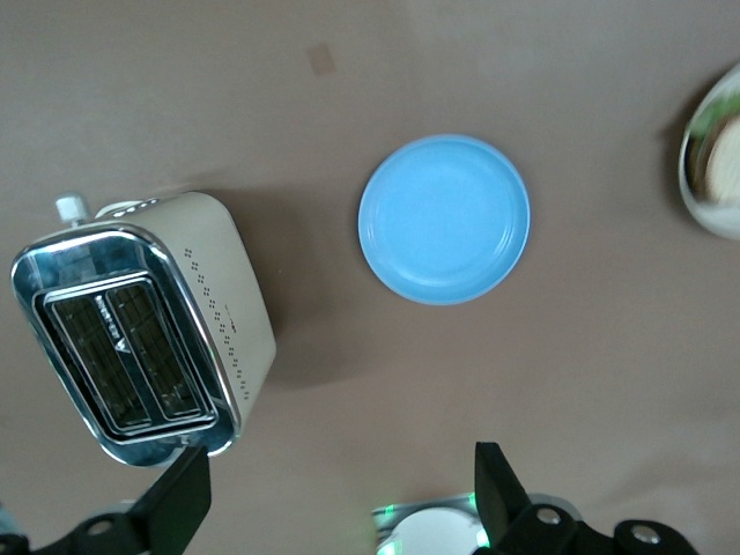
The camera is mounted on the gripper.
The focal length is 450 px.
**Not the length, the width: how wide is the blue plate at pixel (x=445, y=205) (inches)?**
It measures about 7.8 in.

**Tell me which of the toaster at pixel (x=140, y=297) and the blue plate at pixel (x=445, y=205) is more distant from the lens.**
It would be the blue plate.

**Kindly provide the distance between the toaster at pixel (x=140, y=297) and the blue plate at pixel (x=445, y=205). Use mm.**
About 339 mm.

